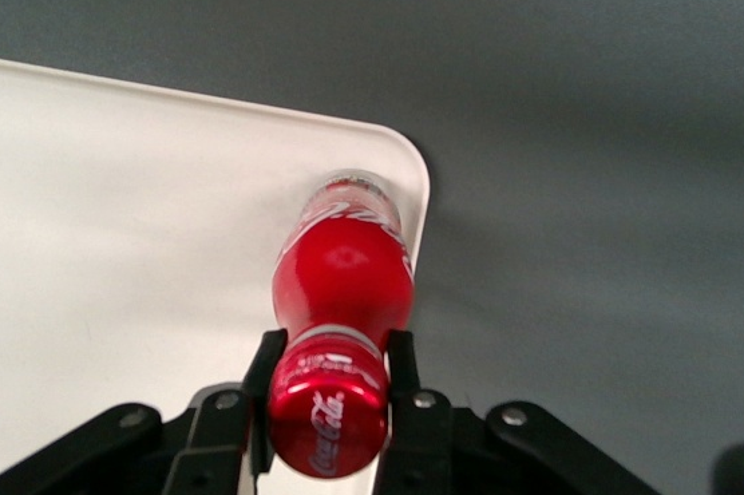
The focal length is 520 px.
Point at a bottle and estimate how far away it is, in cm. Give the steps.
Pixel: (344, 277)
Edge pixels: (278, 322), (404, 326)
Span in pixels = sqrt((404 - 278)**2 + (326 - 322)**2) = 126 px
Real span ~ 3.8 cm
Distance = focal length * real span / span in pixels = 520 * 3.8 / 126 = 15.7 cm
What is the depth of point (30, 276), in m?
0.30
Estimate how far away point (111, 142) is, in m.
0.29
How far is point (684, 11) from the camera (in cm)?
27.6
